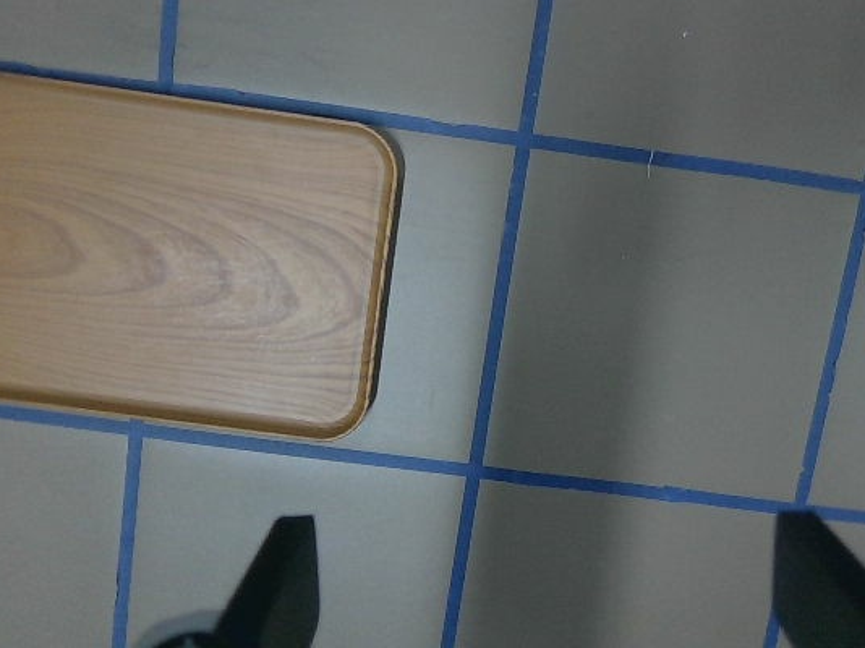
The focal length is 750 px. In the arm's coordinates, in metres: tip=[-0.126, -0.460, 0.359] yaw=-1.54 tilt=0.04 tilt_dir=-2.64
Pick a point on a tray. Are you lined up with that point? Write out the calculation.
Tray: at (174, 260)
Spot straight below the gripper: (490, 270)
Error right in the image ≈ -0.215 m
Error up in the image ≈ 0.011 m
Image right, in the arm's axes = (cos(yaw), sin(yaw)) = (cos(-1.54), sin(-1.54)) = (0.031, -1.000)
Image up, in the arm's axes = (-sin(yaw), cos(yaw)) = (1.000, 0.031)
Move = error right × image right + error up × image up = -0.215 × (0.031, -1.000) + 0.011 × (1.000, 0.031) = (0.004, 0.215) m
Target = tip + move = (-0.126, -0.460) + (0.004, 0.215) = (-0.122, -0.245) m
Distance to move = √(0.004² + 0.215²) = 0.215 m
Lined up (within 0.02 m)? 0.215 ≥ 0.02, so no
